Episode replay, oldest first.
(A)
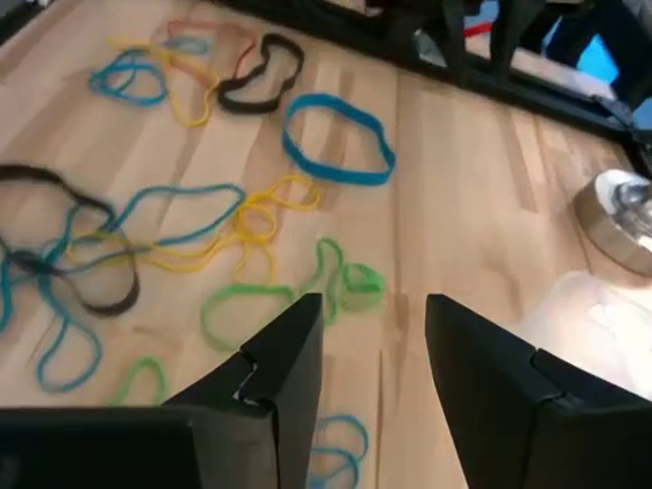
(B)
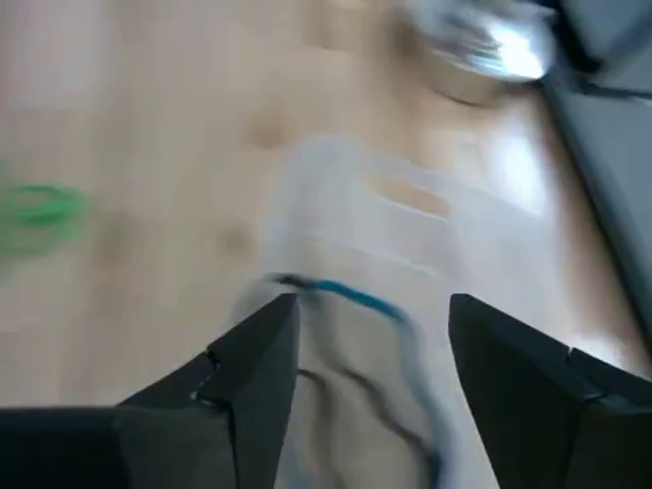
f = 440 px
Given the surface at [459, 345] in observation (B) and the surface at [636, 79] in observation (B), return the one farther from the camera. surface at [636, 79] in observation (B)
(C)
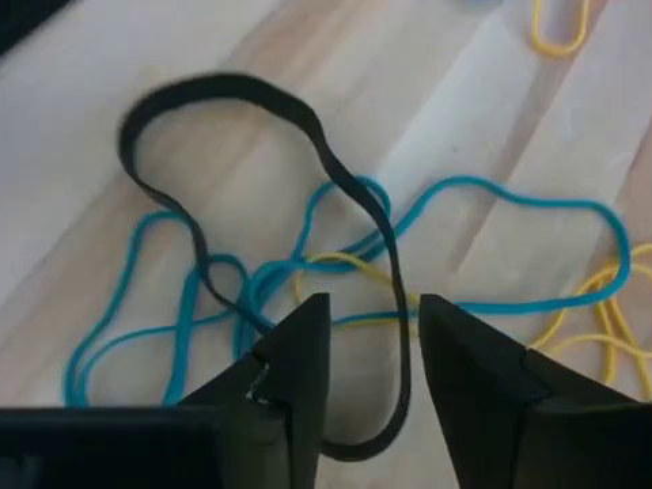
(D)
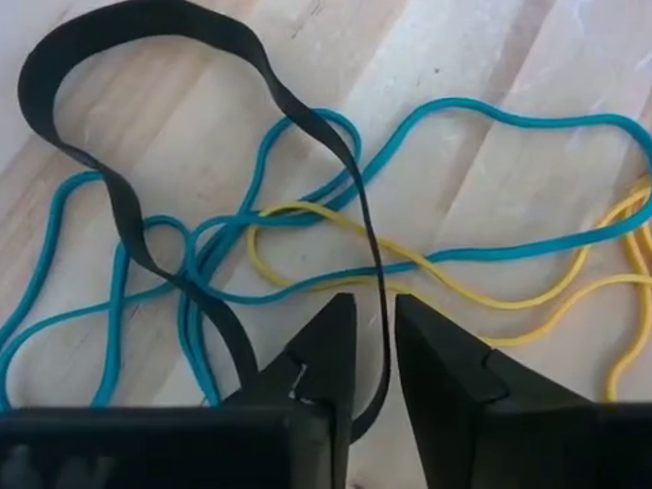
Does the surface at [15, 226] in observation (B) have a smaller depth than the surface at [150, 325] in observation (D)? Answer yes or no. No
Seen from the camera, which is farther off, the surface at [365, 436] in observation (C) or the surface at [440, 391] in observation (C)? surface at [365, 436] in observation (C)
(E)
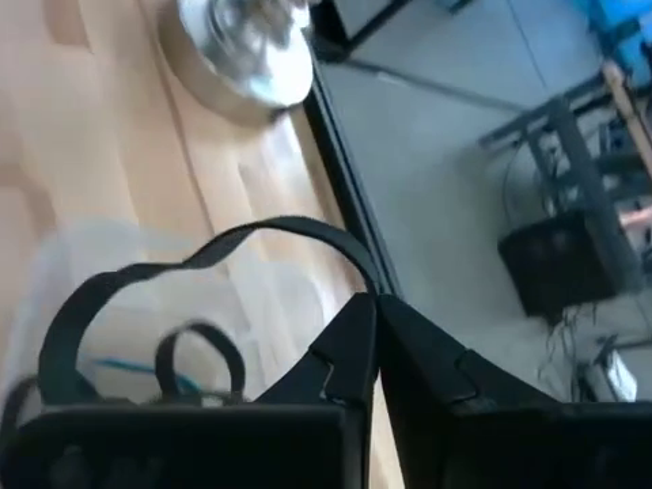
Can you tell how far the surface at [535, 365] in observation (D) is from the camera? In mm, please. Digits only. 122
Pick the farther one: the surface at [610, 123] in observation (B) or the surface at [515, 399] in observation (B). surface at [610, 123] in observation (B)
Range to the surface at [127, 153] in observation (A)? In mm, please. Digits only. 362
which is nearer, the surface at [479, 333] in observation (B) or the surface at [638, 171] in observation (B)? surface at [479, 333] in observation (B)
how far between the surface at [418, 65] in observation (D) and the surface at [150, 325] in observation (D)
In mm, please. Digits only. 117
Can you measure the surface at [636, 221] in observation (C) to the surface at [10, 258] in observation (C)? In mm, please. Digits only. 236
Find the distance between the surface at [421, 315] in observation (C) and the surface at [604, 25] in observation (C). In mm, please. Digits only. 201
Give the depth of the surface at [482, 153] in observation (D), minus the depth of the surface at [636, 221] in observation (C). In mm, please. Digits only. -39
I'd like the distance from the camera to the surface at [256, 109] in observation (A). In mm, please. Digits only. 436
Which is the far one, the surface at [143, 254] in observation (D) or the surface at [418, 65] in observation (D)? surface at [418, 65] in observation (D)
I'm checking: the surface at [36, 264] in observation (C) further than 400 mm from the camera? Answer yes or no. No
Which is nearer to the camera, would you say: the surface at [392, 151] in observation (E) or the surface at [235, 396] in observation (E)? surface at [235, 396] in observation (E)
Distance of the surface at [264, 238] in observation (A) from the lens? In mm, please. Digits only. 349
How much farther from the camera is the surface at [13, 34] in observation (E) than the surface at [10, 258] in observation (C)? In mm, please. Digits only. 119
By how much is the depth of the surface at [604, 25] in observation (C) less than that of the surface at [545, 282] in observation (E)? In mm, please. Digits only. 2269
